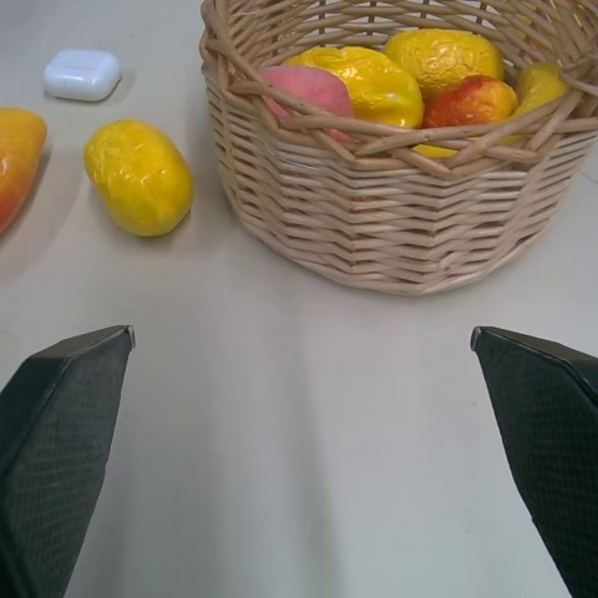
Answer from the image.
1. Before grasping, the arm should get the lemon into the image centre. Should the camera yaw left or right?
left
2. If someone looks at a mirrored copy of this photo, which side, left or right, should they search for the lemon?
right
